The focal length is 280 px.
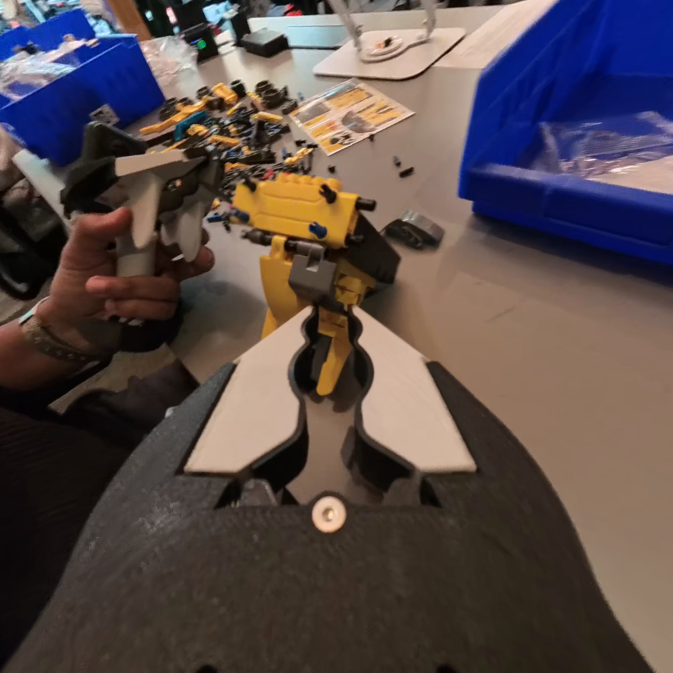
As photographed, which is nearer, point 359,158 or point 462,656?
point 462,656

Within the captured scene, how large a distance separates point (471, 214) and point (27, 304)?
7.624 ft

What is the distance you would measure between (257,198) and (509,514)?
169mm

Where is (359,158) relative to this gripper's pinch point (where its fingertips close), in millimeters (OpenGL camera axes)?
(29, 208, -199)

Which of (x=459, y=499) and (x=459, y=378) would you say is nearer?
(x=459, y=499)

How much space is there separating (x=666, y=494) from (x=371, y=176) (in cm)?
34.6

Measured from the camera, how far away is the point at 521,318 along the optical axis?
0.203 meters

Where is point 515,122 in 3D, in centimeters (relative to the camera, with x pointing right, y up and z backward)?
(15.4, 18.5, -24.4)

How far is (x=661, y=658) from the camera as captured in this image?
4.58 inches

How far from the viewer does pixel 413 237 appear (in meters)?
0.254

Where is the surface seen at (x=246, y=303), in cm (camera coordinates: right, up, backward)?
(-8.7, 3.2, -27.1)

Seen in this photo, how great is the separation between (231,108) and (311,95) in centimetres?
16.0

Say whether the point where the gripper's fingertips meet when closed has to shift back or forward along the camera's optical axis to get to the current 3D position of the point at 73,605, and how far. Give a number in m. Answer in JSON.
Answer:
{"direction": "back", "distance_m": 0.108}

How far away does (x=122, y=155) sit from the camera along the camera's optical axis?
0.866ft

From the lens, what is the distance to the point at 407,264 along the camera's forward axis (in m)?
0.251

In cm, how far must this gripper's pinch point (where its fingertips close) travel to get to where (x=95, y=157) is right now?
27.6

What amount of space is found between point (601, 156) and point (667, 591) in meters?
0.296

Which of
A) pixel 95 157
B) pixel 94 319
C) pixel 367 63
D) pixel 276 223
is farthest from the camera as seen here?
pixel 367 63

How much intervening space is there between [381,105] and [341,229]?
38.9 cm

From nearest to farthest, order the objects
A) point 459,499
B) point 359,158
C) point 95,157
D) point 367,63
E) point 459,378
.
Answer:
1. point 459,499
2. point 459,378
3. point 95,157
4. point 359,158
5. point 367,63

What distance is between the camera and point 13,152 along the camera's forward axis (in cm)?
78.1

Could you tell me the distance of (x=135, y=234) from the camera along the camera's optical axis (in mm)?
197

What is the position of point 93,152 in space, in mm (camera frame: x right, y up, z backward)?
(-215, 163, -249)

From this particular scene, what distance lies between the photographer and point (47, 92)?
1.617ft

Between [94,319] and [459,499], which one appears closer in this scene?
[459,499]

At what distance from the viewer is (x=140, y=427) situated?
0.333 meters

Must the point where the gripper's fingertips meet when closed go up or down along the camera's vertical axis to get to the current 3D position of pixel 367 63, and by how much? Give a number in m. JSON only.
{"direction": "up", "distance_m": 0.450}
